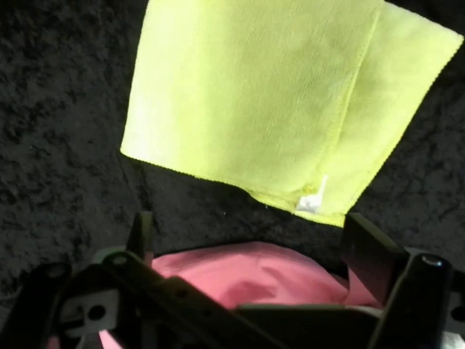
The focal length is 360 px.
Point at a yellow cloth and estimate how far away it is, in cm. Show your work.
Pixel: (257, 97)
Endpoints: (140, 37), (404, 130)
Size in pixels = √((404 - 140)² + (130 - 37)²) = 280 px
Physical size ≈ 20.6 cm
Distance from the camera = focal length · physical size / size in pixels = 360 · 20.6 / 280 = 26.5 cm
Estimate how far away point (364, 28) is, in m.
0.24
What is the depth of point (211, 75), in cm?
25.7
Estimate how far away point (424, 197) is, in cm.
28.4
